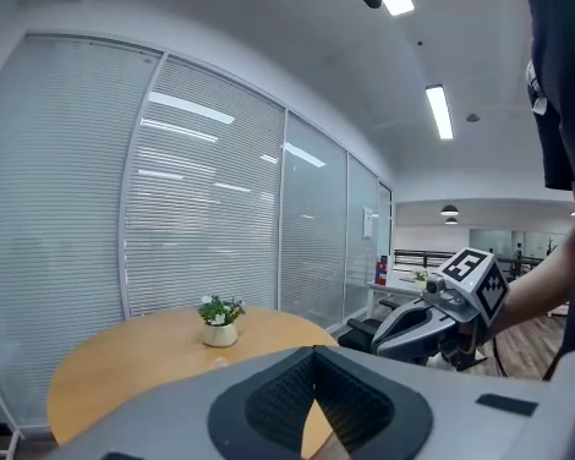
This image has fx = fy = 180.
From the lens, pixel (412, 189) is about 330.2 cm away.
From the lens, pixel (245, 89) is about 136.1 cm away.
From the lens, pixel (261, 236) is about 143.9 cm away.
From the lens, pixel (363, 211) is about 259.8 cm away.
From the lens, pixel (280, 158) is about 158.5 cm away.
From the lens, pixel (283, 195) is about 159.2 cm away.
